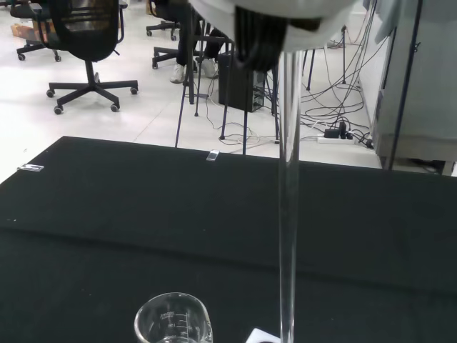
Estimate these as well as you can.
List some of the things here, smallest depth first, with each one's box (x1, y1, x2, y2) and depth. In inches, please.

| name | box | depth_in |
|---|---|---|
| glass beaker | [134, 292, 213, 343] | 17.3 |
| white power strip | [317, 137, 355, 145] | 105.6 |
| black office chair | [30, 0, 139, 114] | 107.5 |
| black computer tower | [218, 53, 265, 112] | 115.0 |
| cardboard box | [11, 24, 36, 41] | 178.8 |

